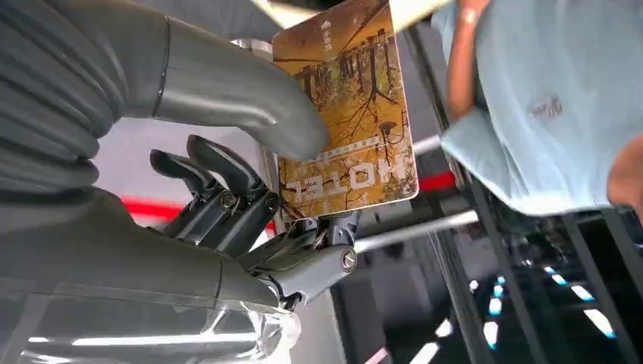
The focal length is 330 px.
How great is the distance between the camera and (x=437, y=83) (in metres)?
1.352

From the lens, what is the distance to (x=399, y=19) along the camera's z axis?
0.516 meters

